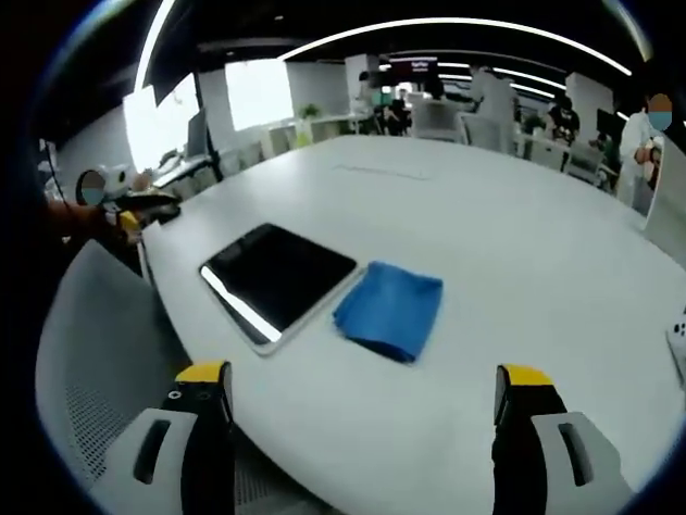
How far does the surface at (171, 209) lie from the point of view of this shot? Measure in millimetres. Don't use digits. Five hundred eighty-three millimetres.
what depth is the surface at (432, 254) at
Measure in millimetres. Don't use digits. Two hundred ninety-two millimetres.
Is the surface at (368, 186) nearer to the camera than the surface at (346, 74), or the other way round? The surface at (368, 186).
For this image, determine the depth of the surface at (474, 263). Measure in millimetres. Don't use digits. Two hundred sixty-eight millimetres.
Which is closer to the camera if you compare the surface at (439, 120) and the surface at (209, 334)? The surface at (209, 334).
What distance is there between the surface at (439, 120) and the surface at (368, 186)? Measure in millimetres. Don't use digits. Two thousand eighty-eight millimetres.
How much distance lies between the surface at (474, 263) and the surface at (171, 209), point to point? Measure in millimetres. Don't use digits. Eight hundred eighteen millimetres.
